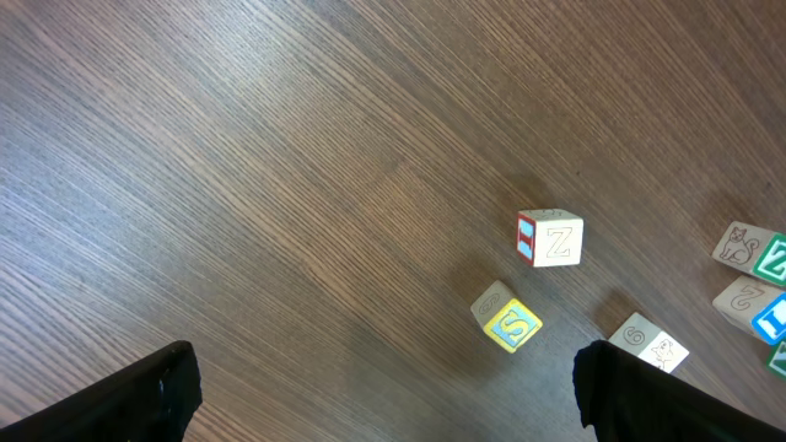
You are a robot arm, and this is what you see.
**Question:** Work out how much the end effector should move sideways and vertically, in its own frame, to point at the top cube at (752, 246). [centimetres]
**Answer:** right: 24.0 centimetres and down: 5.8 centimetres

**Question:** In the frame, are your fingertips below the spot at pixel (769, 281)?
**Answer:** yes

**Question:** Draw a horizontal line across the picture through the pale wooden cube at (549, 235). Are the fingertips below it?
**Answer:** yes

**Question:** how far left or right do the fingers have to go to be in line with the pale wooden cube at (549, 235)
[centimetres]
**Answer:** right: 9.5 centimetres

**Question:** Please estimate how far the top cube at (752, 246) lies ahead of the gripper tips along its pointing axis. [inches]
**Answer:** 6.3 inches

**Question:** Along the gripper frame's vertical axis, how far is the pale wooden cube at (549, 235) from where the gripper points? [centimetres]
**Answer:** down: 4.2 centimetres

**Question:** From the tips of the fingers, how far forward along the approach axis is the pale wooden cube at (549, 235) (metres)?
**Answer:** 0.143 metres

